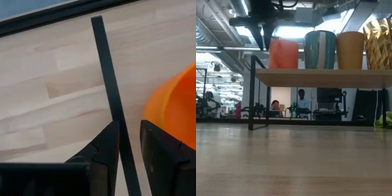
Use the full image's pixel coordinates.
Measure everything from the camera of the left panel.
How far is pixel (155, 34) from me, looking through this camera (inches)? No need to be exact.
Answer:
7 in.
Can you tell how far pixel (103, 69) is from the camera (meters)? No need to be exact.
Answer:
0.16 m.
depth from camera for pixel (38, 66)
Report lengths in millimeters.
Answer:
349 mm.
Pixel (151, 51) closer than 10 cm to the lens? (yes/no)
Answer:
No.
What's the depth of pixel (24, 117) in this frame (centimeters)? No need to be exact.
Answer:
35 cm.
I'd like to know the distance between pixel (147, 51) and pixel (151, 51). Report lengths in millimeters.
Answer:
5 mm.
